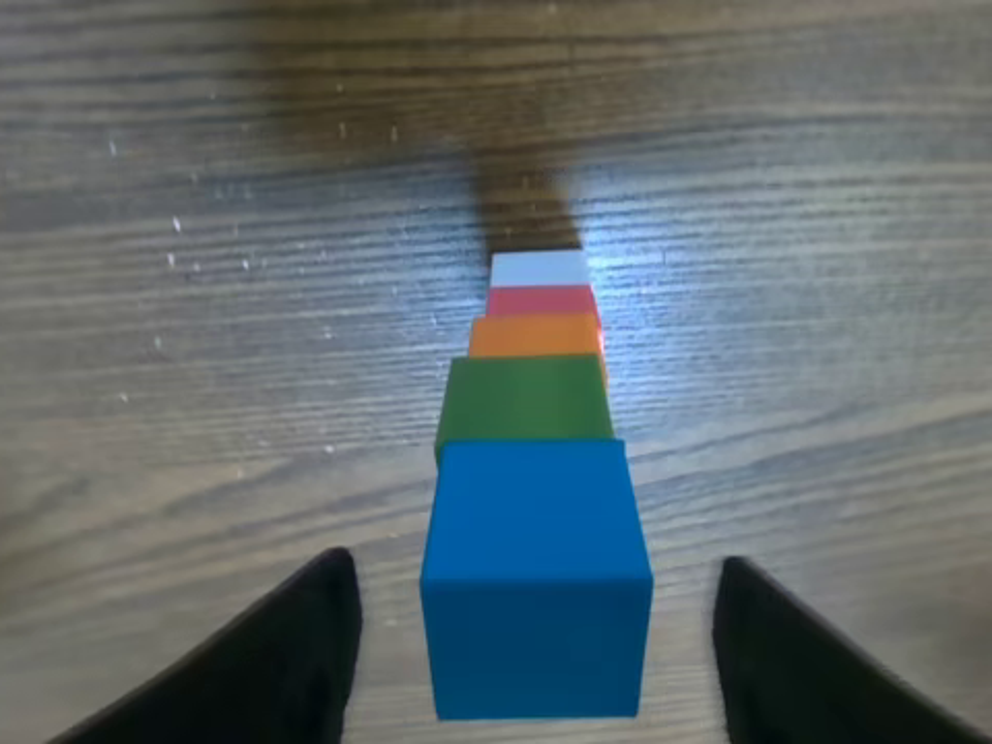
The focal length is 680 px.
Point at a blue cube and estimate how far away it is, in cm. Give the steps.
Position in the image: (538, 579)
Opposite edges: (422, 579), (652, 579)
Size in pixels = 652 - 422 = 230 px
Real size ~ 2.6 cm
Depth = focal length * real size / size in pixels = 680 * 2.6 / 230 = 7.7 cm
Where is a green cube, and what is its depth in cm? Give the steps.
Position in the image: (519, 395)
Opposite edges: (443, 409), (605, 388)
Size in pixels = sqrt((605 - 443)**2 + (409 - 388)**2) = 163 px
Real size ~ 2.5 cm
Depth = focal length * real size / size in pixels = 680 * 2.5 / 163 = 10.4 cm
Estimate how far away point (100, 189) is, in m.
0.18
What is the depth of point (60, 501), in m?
0.23
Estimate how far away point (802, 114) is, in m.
0.17
